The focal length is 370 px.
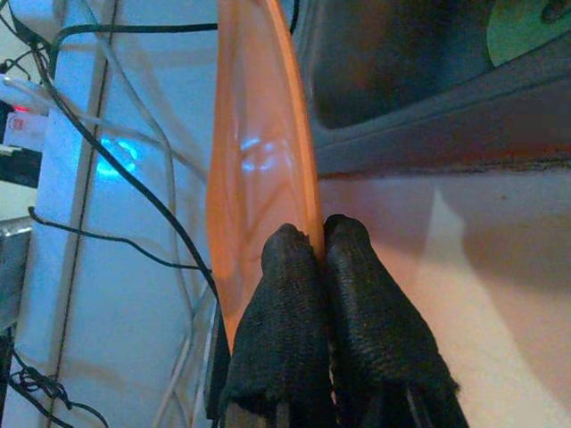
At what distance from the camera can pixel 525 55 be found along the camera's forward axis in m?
0.09

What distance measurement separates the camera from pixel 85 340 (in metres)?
0.41

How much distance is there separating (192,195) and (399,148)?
12.26 inches

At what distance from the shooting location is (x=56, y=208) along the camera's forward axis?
0.38 meters

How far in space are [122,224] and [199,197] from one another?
90mm

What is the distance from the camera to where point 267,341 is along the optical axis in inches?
2.38

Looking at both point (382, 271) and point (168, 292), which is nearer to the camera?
point (382, 271)

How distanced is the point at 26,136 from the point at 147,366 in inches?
12.10

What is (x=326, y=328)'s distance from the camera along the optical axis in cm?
6.6

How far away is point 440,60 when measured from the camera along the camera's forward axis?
360 mm

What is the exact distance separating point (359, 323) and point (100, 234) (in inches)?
16.15

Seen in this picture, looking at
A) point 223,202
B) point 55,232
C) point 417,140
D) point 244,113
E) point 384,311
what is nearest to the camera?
point 384,311

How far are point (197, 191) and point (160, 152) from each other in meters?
0.06

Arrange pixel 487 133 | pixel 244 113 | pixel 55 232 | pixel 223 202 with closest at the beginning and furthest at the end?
pixel 487 133 → pixel 244 113 → pixel 223 202 → pixel 55 232

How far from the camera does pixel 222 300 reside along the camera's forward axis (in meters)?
0.27

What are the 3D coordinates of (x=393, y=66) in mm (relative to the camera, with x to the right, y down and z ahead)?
(104, -152, 353)

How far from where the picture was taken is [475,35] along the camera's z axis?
34.7cm

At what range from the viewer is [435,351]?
0.06 metres

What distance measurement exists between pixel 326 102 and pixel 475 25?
17.6 centimetres

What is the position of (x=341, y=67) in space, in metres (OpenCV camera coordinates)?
(0.050, -0.146, 0.341)

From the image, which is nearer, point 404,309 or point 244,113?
point 404,309

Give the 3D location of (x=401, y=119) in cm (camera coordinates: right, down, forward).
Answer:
(4.6, -4.1, 14.6)

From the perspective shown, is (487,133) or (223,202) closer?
(487,133)
